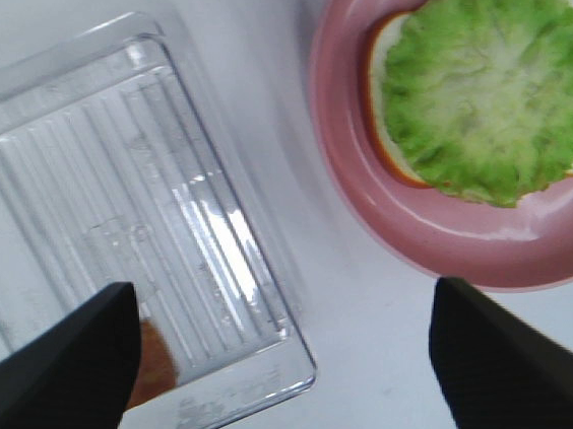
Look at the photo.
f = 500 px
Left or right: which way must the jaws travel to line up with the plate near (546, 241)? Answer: Right, no doubt.
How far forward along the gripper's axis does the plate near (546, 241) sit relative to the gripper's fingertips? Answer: 0.153 meters along the approach axis.
